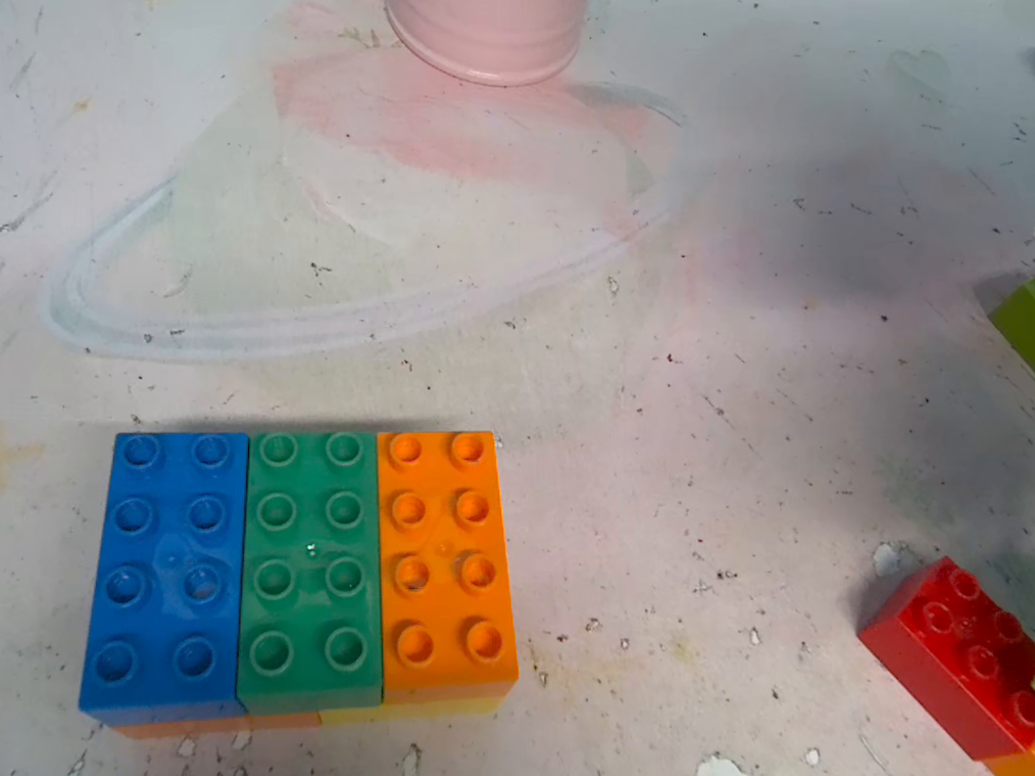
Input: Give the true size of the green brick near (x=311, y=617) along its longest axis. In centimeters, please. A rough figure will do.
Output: Roughly 6 cm at its longest.
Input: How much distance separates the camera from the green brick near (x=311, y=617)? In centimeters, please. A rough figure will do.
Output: Its depth is about 16 cm.
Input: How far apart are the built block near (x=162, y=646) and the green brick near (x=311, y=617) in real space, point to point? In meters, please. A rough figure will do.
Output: 0.03 m
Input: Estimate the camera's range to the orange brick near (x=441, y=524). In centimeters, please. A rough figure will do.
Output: 17 cm, roughly.
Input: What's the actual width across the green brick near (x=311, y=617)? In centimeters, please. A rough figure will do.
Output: 3 cm, roughly.
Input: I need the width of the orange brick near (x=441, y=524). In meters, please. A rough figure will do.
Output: 0.03 m
